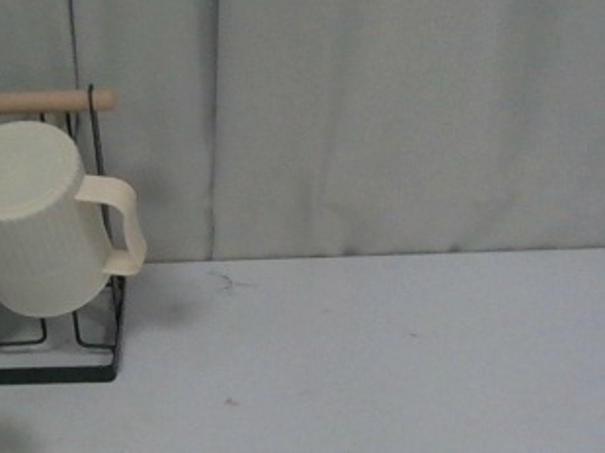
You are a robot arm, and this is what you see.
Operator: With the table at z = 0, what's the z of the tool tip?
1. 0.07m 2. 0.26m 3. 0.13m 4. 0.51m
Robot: 2
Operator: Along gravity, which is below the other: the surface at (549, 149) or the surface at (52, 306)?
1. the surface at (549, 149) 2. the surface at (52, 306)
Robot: 2
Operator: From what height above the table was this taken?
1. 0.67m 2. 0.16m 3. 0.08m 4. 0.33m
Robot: 4
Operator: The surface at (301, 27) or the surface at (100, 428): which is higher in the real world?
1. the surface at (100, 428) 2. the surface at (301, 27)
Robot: 2
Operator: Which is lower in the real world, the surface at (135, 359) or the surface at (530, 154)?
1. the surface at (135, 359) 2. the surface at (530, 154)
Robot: 1
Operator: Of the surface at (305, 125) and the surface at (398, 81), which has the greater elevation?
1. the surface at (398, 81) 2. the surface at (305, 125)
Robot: 1
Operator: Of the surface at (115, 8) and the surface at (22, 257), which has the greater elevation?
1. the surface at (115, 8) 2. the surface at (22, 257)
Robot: 1
